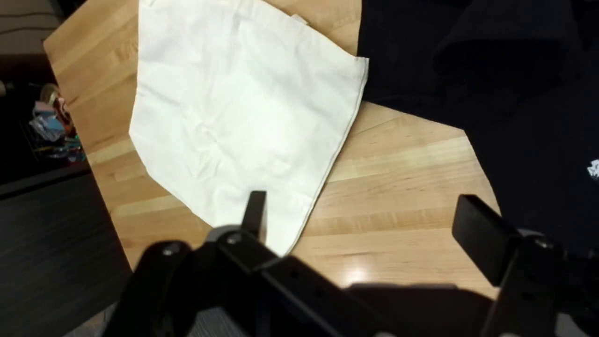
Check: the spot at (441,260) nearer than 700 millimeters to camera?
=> yes
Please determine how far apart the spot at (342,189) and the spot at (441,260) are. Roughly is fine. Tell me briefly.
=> Looks like 149 millimeters.
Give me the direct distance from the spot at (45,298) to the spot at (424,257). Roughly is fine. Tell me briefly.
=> Estimated: 1151 millimeters.
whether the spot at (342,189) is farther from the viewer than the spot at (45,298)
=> no
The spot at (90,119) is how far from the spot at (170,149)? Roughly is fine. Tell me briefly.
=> About 234 millimeters.
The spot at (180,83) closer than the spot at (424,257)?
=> no
